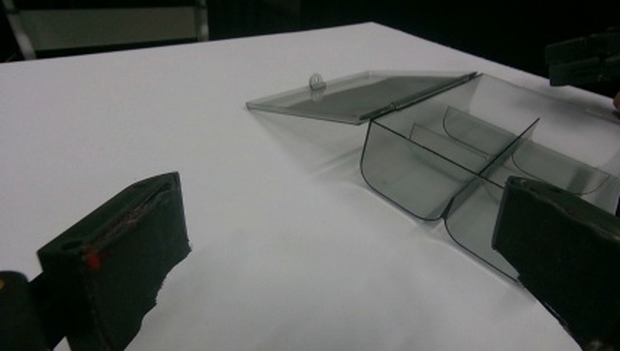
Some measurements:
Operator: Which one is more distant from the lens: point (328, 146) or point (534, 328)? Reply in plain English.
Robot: Given point (328, 146) and point (534, 328), the farther one from the lens is point (328, 146).
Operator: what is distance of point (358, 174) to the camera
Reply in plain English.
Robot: The distance from the camera to point (358, 174) is 21.9 cm.
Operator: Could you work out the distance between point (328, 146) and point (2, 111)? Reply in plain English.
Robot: The real-world distance between point (328, 146) and point (2, 111) is approximately 24.1 cm.
